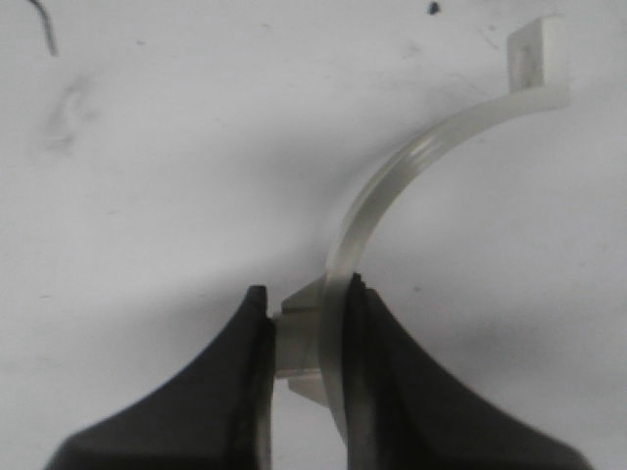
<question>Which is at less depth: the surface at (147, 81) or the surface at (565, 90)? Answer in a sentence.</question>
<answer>Comparing how far the surface at (147, 81) and the surface at (565, 90) are from the camera, the nearer is the surface at (565, 90).</answer>
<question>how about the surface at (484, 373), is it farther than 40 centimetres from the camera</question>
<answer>No</answer>
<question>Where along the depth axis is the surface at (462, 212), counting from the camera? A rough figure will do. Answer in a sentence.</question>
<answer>The distance from the camera to the surface at (462, 212) is 19 centimetres.</answer>
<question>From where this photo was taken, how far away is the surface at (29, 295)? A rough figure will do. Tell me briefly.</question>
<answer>The surface at (29, 295) is at a depth of 18 centimetres.</answer>
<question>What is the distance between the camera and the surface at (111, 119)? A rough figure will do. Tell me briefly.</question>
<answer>The surface at (111, 119) sits 18 centimetres from the camera.</answer>
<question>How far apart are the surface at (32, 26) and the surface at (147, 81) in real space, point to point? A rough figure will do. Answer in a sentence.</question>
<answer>The distance from the surface at (32, 26) to the surface at (147, 81) is 5 centimetres.</answer>
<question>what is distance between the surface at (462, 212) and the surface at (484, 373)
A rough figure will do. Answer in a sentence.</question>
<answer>The distance of the surface at (462, 212) from the surface at (484, 373) is about 6 centimetres.</answer>
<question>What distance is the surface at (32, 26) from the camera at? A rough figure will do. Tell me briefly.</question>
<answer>The depth of the surface at (32, 26) is 18 centimetres.</answer>
